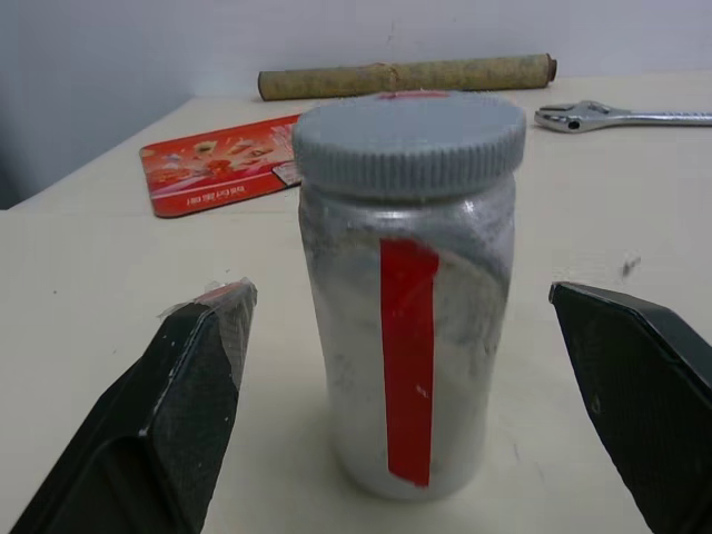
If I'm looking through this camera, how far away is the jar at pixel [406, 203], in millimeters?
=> roughly 77 mm
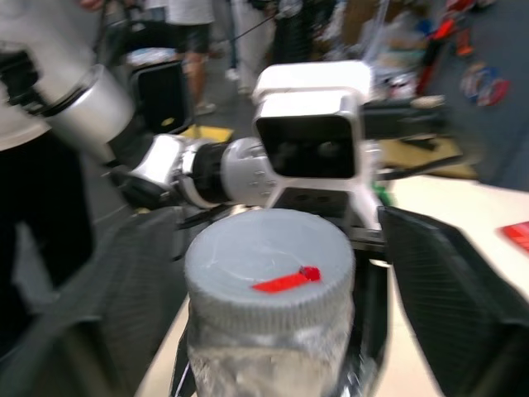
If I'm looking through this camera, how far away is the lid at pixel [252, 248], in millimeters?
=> roughly 88 mm
